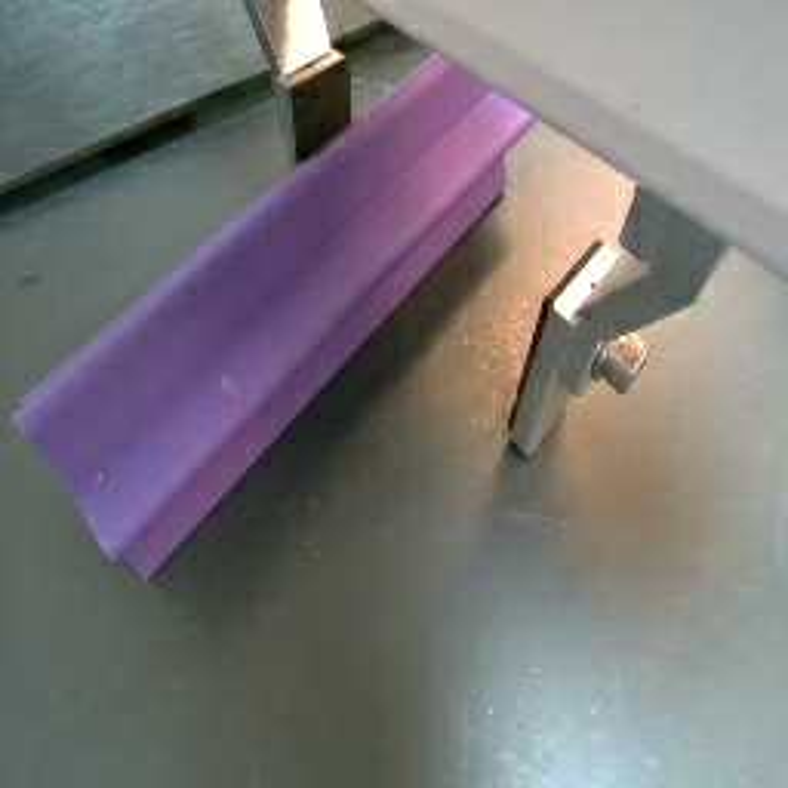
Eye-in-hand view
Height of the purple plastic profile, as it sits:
41mm.
